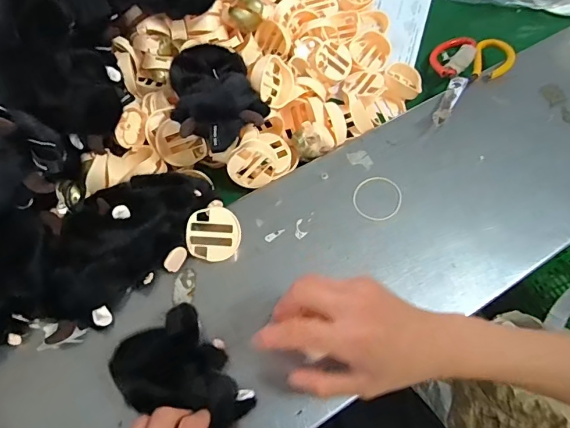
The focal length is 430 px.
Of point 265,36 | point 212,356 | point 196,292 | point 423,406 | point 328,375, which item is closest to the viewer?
point 328,375

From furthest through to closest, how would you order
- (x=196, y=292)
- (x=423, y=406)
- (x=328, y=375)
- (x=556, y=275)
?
(x=556, y=275), (x=423, y=406), (x=196, y=292), (x=328, y=375)

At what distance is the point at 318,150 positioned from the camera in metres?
0.507

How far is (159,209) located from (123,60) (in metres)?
0.225

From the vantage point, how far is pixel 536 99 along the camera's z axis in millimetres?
575

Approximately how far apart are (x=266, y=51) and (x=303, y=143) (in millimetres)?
187

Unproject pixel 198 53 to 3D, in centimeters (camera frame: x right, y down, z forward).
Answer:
(-9.7, -18.1, 48.5)

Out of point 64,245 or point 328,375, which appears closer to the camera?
point 328,375

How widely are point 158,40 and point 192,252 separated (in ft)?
0.911

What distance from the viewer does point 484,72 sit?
580mm

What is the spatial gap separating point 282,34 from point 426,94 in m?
0.218

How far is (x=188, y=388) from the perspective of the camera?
1.195 ft

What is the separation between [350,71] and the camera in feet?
1.950

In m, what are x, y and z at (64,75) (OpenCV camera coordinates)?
(-0.207, -0.130, 0.405)

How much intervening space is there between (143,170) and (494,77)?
46.2cm

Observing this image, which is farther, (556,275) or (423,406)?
(556,275)

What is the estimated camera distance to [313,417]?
397 millimetres

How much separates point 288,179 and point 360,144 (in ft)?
0.337

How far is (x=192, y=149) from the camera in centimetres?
51.8

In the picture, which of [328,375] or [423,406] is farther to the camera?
[423,406]

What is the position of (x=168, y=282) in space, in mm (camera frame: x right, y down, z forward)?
(-120, 71, 444)

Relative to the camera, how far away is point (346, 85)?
592mm

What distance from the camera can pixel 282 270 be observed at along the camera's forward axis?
0.457 m
